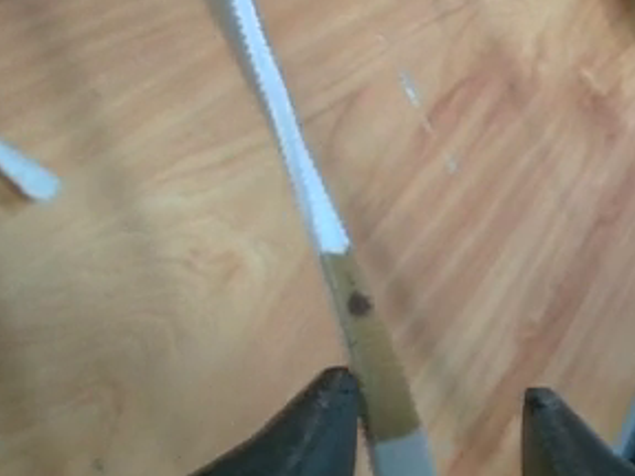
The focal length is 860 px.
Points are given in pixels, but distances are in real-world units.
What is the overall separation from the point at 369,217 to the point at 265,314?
0.184ft

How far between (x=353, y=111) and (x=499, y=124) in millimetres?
86

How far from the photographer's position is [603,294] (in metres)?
0.377

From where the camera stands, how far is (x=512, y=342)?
0.319m

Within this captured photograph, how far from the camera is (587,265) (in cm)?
37.2

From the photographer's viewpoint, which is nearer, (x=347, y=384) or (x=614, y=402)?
(x=347, y=384)

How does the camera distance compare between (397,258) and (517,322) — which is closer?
(397,258)

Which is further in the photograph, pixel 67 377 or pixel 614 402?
pixel 614 402

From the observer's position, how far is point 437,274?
29.5 centimetres

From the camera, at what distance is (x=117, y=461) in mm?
200

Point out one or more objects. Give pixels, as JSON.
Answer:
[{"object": "white tie", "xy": [276, 104]}]

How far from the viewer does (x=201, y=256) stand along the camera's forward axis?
0.749 feet

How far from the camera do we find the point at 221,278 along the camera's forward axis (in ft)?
0.759

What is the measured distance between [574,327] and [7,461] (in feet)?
0.794

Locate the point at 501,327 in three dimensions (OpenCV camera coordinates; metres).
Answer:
(0.069, 0.033, 0.316)

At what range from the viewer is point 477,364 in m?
0.300

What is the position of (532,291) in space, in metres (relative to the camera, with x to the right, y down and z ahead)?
(0.086, 0.021, 0.335)
